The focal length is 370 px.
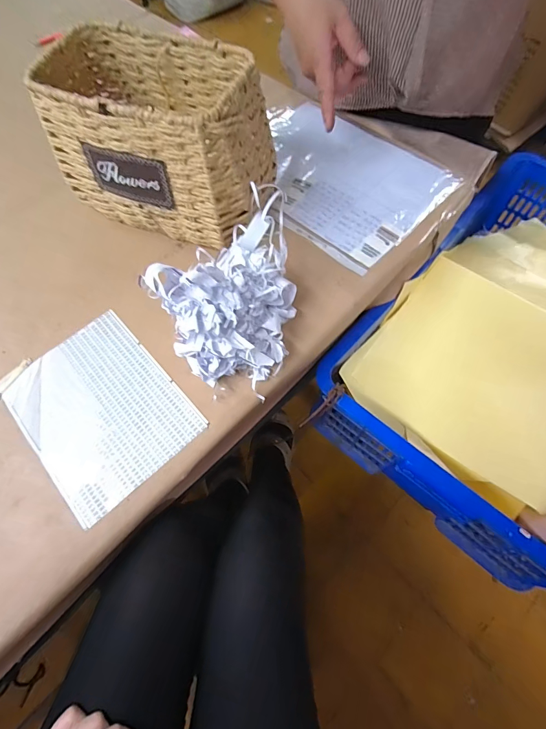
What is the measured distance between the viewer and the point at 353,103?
57.3 cm

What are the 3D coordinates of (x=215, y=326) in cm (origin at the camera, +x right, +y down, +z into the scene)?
(-5.3, -3.5, 33.8)

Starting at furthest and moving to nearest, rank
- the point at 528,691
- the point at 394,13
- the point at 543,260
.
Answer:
the point at 528,691 > the point at 543,260 > the point at 394,13

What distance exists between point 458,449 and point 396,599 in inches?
25.59

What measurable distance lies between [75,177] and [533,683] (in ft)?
4.52

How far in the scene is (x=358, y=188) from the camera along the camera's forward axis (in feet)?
1.73

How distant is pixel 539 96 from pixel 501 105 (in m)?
0.12

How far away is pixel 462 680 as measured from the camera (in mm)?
853

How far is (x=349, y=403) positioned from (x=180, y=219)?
310 mm

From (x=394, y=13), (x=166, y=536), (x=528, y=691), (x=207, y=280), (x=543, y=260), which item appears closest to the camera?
(x=207, y=280)

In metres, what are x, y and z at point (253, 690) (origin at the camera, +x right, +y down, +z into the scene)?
(-0.020, 0.347, 0.391)

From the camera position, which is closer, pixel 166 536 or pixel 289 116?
pixel 166 536

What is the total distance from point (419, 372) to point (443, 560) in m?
0.67

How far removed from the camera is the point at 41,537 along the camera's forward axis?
35.4 centimetres

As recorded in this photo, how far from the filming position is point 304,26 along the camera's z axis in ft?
1.42

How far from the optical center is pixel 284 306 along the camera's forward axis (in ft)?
1.38

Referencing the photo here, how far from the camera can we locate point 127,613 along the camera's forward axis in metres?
0.37

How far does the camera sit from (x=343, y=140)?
57.2 cm

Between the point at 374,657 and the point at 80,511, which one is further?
the point at 374,657

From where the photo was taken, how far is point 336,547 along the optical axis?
1026 mm

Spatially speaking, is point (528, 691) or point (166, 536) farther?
point (528, 691)

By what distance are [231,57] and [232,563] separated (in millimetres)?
551

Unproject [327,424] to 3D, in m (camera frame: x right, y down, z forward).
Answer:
(0.092, 0.102, 0.622)
